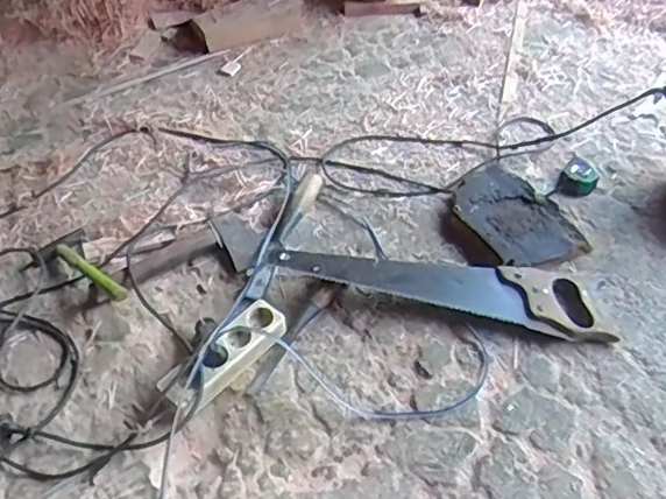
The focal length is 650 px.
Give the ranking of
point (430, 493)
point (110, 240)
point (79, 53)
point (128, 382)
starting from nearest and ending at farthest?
point (430, 493) < point (128, 382) < point (110, 240) < point (79, 53)

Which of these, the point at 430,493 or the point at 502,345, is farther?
the point at 502,345

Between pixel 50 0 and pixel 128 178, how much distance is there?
0.56 meters

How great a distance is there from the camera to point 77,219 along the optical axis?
3.664 feet

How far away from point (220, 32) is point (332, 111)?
1.194ft

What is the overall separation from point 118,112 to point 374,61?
1.887ft

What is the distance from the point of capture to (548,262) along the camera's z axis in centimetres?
103.0

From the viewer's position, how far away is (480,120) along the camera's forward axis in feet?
4.37

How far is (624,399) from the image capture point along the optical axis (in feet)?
2.92

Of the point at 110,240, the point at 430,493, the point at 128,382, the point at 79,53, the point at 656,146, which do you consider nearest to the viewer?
the point at 430,493

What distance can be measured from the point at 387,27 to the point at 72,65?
725mm

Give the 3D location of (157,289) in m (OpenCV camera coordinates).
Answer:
(-0.277, 0.063, 1.027)

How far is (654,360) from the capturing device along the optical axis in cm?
93.1

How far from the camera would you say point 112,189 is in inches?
46.44

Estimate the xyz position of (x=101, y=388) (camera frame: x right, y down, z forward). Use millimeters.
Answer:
(-320, 192, 900)

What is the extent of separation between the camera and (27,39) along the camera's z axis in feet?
4.79

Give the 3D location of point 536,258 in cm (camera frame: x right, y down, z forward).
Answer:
(32.2, 1.4, 103.1)

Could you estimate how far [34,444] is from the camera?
84.3 cm

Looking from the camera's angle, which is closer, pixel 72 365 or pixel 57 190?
pixel 72 365

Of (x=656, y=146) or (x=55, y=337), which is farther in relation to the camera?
(x=656, y=146)

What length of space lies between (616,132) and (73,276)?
1.06 m

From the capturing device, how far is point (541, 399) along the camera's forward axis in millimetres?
891

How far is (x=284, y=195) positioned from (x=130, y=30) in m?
0.65
